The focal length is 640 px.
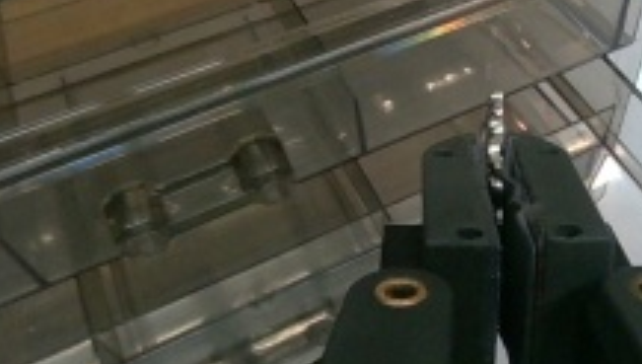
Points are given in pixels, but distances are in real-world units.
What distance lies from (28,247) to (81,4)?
4.37 inches

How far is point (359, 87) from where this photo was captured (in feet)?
0.44

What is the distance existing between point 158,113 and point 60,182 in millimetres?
21

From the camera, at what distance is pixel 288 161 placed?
132 mm

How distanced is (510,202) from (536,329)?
2.0cm

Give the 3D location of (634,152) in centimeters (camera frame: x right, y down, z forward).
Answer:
(8.8, -0.8, 17.0)

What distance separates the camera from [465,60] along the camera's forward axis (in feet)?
0.46

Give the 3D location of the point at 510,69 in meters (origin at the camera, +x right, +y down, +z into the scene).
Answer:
(0.045, -0.027, 0.148)

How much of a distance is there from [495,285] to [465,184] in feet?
0.06

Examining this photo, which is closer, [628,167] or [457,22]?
[457,22]

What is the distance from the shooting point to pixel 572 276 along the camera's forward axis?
0.07 meters

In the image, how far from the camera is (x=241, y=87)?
0.12 m

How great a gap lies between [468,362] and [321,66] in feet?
0.22

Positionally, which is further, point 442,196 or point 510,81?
point 510,81

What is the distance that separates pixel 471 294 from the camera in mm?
76

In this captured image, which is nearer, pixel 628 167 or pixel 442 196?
pixel 442 196

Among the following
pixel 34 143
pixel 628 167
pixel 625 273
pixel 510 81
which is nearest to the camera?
pixel 625 273

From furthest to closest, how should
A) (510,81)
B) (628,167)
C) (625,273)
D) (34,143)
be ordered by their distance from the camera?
(628,167), (510,81), (34,143), (625,273)

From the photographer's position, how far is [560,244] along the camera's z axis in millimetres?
73

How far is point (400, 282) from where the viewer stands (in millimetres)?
73

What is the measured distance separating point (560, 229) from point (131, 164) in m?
0.08

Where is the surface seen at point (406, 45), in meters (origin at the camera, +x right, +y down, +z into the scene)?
(0.018, -0.028, 0.130)

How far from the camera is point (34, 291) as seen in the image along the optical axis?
141mm
